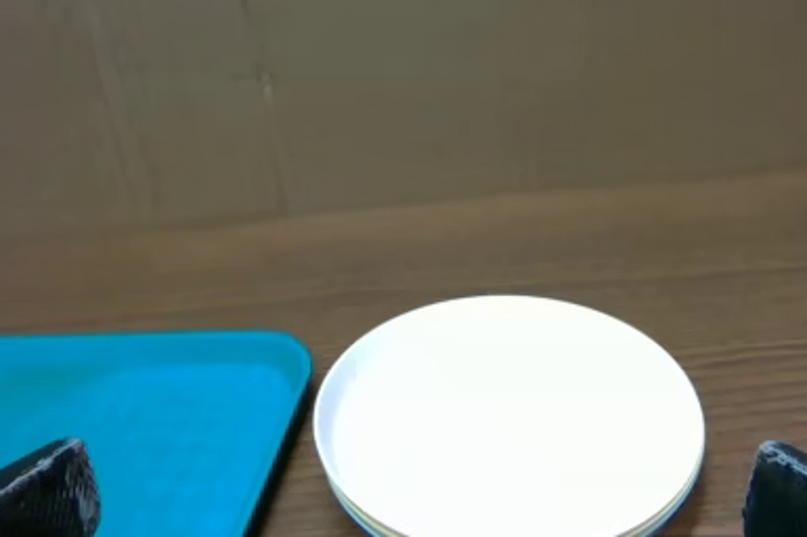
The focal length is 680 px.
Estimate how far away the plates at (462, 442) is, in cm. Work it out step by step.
Physical span ≈ 17.6 cm
Endpoints: (315, 442), (705, 442)
Apparent span = 705 − 315 = 390 px
Distance from the camera = focal length × physical span ÷ apparent span = 680 × 17.6 ÷ 390 = 30.7 cm
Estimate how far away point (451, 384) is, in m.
0.373
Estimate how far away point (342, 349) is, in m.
0.438
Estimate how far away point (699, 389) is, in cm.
36.1
